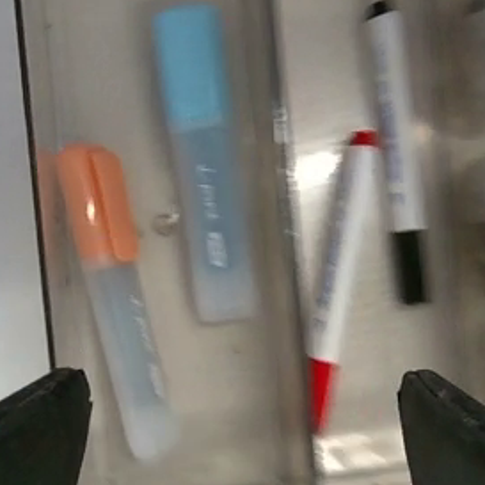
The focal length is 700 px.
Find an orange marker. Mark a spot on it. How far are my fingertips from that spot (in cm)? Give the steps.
Where the fingertips would meet: at (242, 382), depth ~ 14.9 cm
Orange marker: at (93, 180), depth ~ 25.1 cm
Forward = object depth - fingertip depth = 25.1 - 14.9 = 10.2 cm
Right of the fingertips ~ -5.8 cm
Down from the fingertips ~ -6.2 cm
Distance = sqrt(forward**2 + right**2 + down**2) = sqrt(10.2**2 + (-5.8)**2 + (-6.2)**2) = 13.3 cm
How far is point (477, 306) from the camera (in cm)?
27.3
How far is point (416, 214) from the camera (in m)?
0.274
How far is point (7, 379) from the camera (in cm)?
26.4
